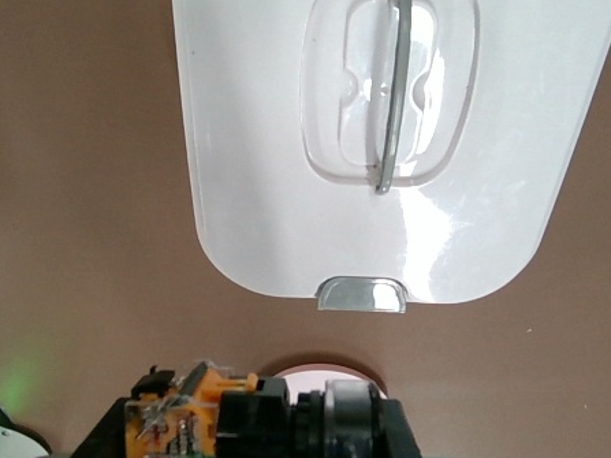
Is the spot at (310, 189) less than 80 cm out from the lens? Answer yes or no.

yes

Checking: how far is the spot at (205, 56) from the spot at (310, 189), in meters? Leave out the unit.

0.104

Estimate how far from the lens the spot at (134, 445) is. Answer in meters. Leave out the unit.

0.131

